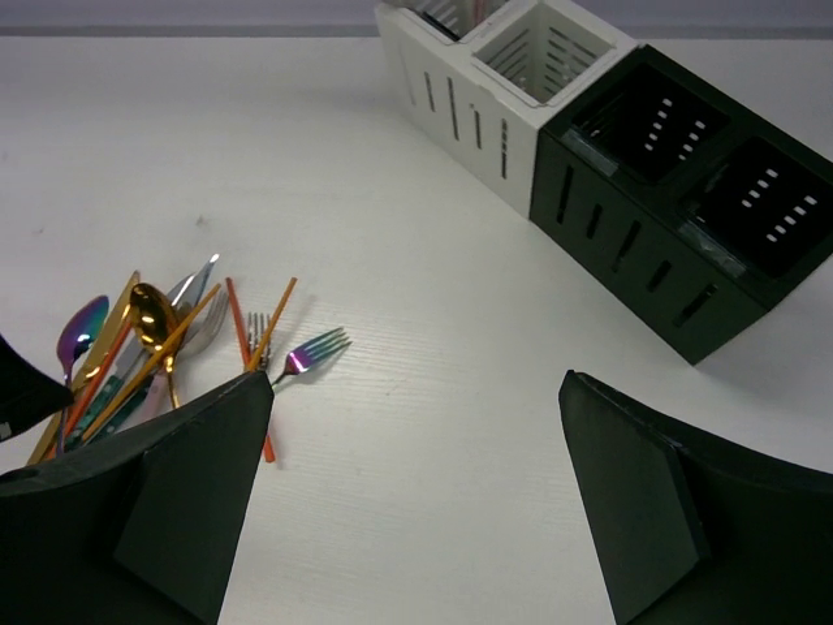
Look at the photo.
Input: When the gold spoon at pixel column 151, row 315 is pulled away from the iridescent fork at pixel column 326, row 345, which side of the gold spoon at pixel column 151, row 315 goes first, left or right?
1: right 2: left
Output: 2
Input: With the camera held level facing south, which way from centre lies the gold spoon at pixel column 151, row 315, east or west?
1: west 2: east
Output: 2
